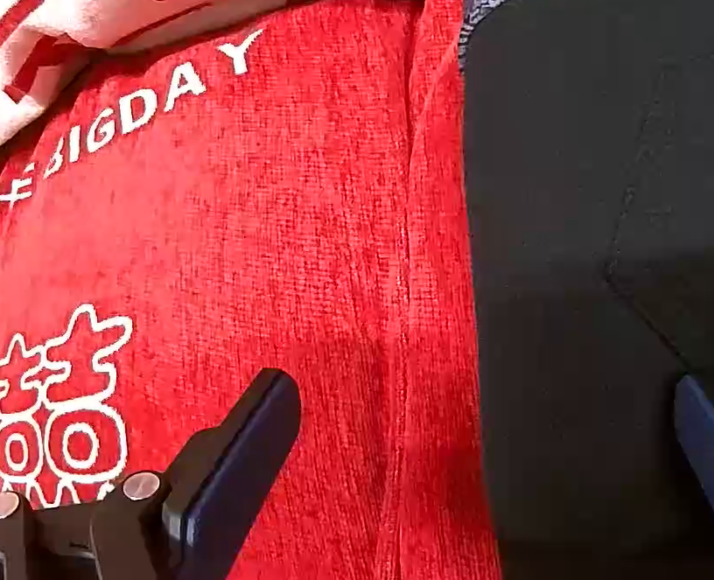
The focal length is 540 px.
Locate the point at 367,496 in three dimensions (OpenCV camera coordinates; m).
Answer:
(0.001, 0.083, 0.207)

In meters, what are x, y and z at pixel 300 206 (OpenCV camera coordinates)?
(-0.027, -0.037, 0.246)

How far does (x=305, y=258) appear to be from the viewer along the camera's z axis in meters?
0.24

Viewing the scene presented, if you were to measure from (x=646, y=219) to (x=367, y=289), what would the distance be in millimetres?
138

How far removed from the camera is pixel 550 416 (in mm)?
112

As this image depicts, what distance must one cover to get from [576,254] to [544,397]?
0.03 m

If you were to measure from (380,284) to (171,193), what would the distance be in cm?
12.9

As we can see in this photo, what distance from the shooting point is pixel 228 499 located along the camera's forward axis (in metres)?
0.09

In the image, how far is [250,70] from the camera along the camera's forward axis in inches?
10.79

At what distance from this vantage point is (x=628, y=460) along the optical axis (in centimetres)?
10.0

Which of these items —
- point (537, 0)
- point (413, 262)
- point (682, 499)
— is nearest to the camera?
point (682, 499)

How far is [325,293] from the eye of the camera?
0.763 ft

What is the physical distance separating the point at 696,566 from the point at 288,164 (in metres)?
0.23

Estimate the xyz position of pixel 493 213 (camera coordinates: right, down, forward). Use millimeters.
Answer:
(34, -19, 131)

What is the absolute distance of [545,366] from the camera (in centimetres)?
11.5

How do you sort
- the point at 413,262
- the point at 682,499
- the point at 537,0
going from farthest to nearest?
the point at 413,262
the point at 537,0
the point at 682,499

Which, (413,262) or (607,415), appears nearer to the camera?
(607,415)

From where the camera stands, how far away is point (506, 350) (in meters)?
0.12

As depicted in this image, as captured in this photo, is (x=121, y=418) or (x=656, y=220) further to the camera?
(x=121, y=418)

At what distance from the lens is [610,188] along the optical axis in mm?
112

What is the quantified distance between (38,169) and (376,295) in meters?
0.30

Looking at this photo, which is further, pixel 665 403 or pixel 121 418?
pixel 121 418
